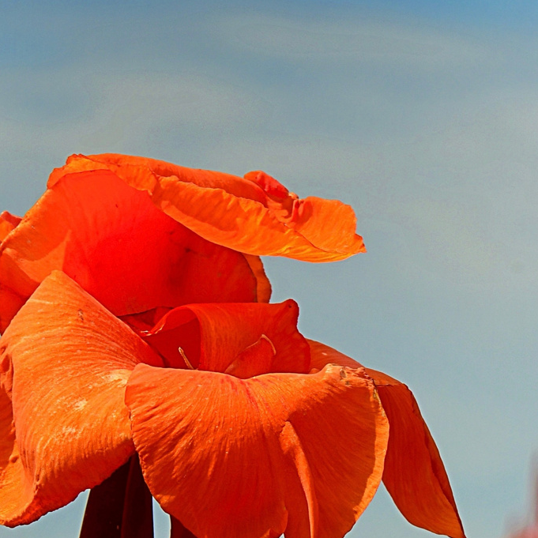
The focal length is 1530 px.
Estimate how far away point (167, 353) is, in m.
0.281
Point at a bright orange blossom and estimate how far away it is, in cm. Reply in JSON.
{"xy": [159, 359], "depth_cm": 27.5}
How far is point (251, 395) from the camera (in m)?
0.250
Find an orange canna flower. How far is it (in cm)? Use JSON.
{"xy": [101, 252], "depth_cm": 28.3}
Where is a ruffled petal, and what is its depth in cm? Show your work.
Location: (233, 208)
Opposite edges: (67, 162), (362, 245)
Apparent span = √((362 − 67)² + (245 − 162)²) = 306 px
Real span ≈ 5.5 cm
Depth = focal length × real span / apparent span = 1530 × 5.5 / 306 = 27.5 cm
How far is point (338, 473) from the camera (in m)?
0.249
